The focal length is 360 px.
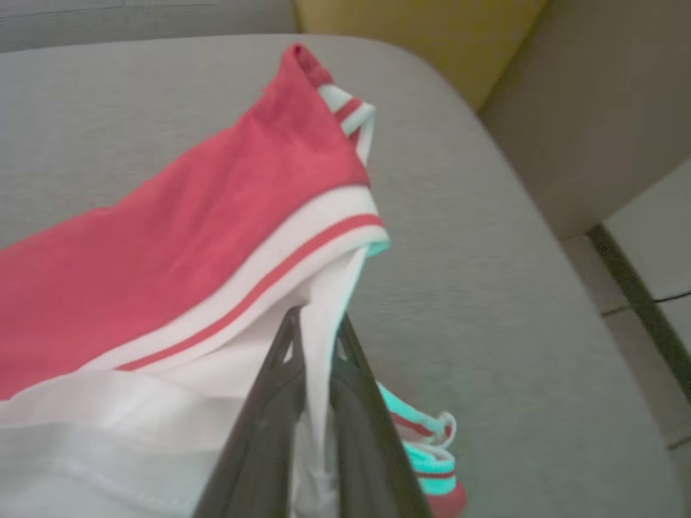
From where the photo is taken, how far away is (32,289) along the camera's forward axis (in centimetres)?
14.1

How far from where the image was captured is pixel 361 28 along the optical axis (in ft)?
1.467

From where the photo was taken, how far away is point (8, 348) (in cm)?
13.1

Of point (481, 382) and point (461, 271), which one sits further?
point (461, 271)

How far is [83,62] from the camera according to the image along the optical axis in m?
0.259

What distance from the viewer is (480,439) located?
17.7 cm

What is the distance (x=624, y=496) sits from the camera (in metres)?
0.174

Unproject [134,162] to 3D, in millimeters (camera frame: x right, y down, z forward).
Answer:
(-129, -60, 210)

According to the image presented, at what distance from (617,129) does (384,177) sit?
0.417 metres

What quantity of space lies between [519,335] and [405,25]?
1.312 feet

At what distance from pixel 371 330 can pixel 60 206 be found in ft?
0.610

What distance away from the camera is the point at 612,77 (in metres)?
0.463

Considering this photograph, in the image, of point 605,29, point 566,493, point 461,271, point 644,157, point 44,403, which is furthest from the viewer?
point 644,157

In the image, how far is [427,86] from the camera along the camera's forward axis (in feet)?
1.126

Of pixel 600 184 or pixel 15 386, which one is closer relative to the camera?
pixel 15 386

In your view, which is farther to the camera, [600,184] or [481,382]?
[600,184]

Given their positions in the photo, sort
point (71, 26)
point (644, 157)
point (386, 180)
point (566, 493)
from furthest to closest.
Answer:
point (644, 157) > point (71, 26) > point (386, 180) > point (566, 493)

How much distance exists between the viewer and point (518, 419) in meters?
0.185

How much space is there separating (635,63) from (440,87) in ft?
0.866

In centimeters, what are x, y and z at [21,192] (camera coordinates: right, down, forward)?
(-18.2, -3.8, 18.2)

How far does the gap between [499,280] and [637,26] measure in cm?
40.5

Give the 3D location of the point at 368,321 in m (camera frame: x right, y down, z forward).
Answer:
(0.013, 0.035, 0.194)

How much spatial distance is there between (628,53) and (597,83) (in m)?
0.043
